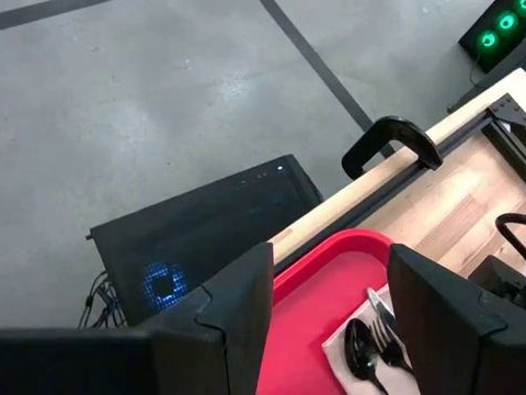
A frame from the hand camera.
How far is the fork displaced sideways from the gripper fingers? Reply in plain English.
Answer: 7.8 centimeters to the right, roughly.
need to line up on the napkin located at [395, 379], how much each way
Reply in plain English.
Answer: 8.4 centimeters to the right and 24.5 centimeters down in the gripper's own frame.
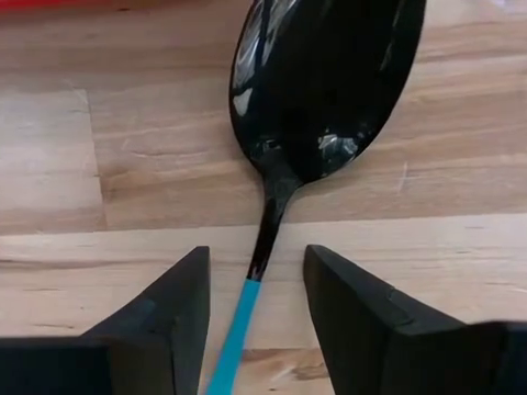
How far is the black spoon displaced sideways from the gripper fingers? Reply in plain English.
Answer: 1.2 centimeters to the right, roughly.
